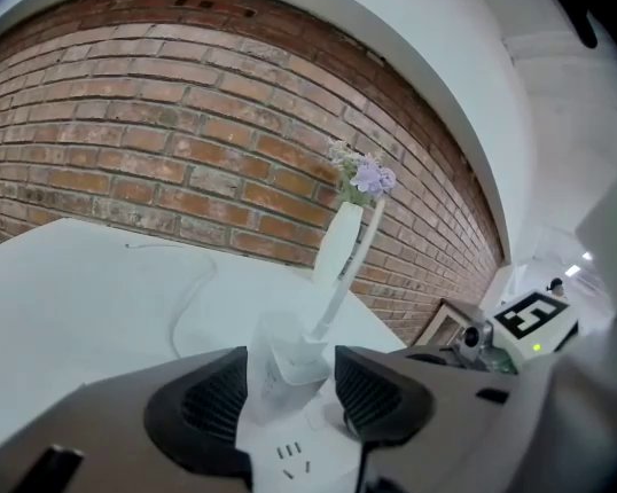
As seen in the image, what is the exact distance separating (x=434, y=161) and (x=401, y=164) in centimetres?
20.0

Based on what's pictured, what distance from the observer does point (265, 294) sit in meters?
0.301

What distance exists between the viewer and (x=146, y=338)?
0.119m

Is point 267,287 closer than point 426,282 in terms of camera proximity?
Yes

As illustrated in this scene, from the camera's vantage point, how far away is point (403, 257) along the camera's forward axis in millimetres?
672

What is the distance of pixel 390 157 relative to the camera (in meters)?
0.505

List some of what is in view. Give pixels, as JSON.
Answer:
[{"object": "white charger", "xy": [283, 365]}, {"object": "white power strip", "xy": [293, 462]}]

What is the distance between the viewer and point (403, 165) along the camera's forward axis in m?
0.534

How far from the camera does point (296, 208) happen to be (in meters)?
0.444

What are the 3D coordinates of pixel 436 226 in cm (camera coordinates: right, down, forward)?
(58.1, -10.0, 70.5)

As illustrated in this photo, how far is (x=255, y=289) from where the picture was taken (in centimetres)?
30.1

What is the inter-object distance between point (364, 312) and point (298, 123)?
0.476 meters

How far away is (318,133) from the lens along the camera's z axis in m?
0.405

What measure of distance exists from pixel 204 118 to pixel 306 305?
0.457 metres

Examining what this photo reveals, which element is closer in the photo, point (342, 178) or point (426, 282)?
point (342, 178)

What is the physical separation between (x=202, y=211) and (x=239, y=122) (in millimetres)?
222

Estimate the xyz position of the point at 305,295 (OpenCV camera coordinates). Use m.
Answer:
(-0.005, 0.104, 0.358)

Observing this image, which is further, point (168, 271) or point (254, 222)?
point (254, 222)
